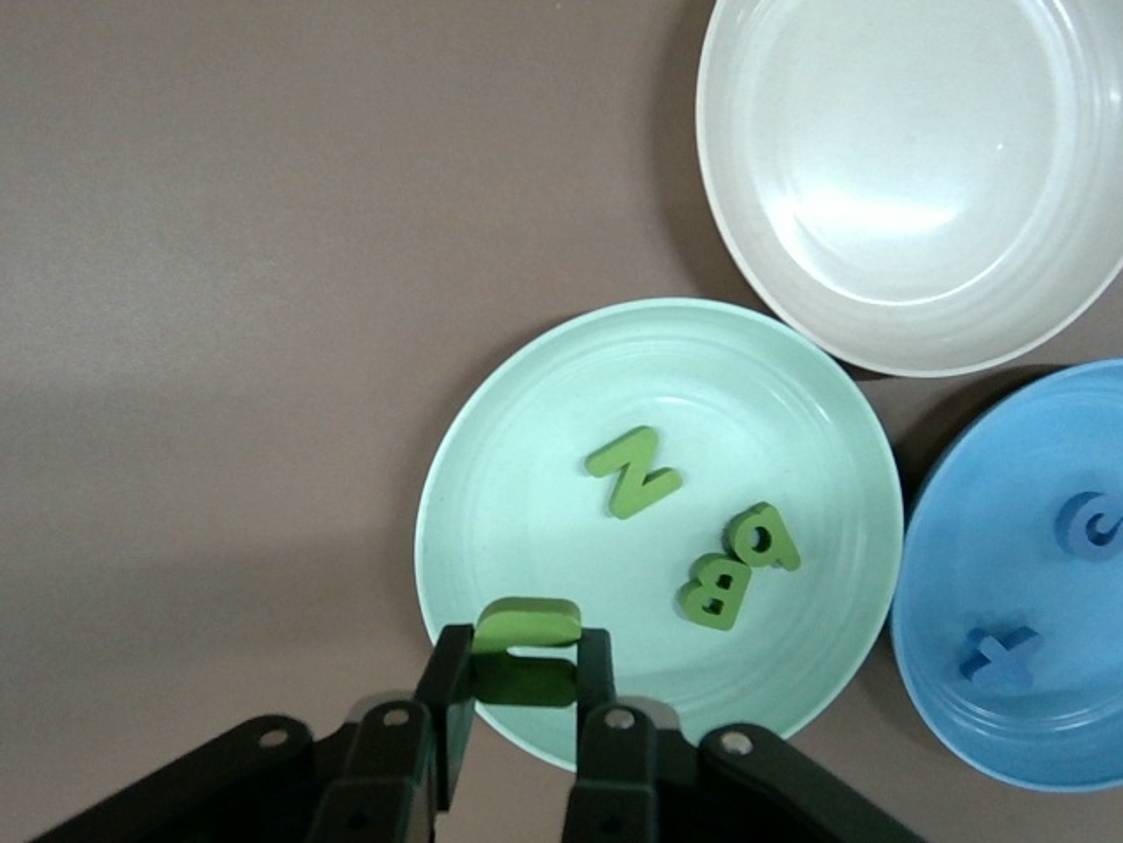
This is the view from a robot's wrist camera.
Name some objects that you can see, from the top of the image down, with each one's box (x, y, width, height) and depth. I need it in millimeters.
1. white plate: [697, 0, 426, 376]; 282 mm
2. mint green plate: [416, 299, 488, 470]; 281 mm
3. blue plate: [891, 360, 232, 430]; 315 mm

